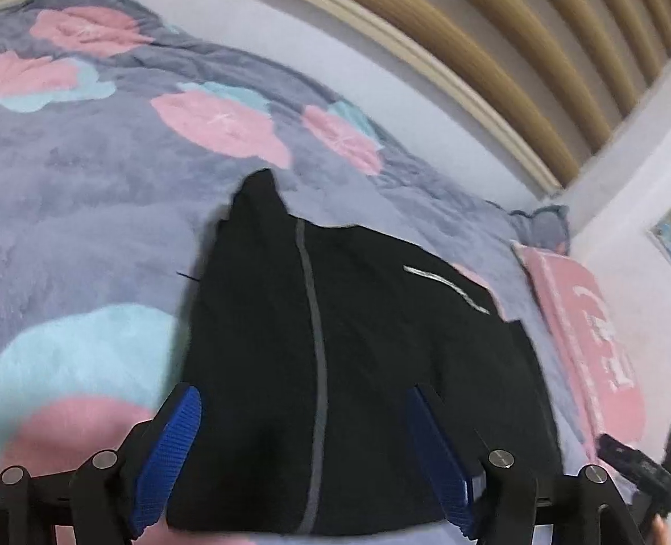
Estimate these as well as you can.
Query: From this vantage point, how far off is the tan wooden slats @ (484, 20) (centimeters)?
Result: 65.0 cm
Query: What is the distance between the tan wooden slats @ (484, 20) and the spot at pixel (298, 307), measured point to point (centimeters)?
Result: 87.3 cm
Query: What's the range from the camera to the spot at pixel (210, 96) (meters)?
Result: 0.514 m
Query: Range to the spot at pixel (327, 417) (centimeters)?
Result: 19.4 cm
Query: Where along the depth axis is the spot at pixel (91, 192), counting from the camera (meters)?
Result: 0.257 m
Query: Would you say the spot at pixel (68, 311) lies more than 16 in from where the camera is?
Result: no
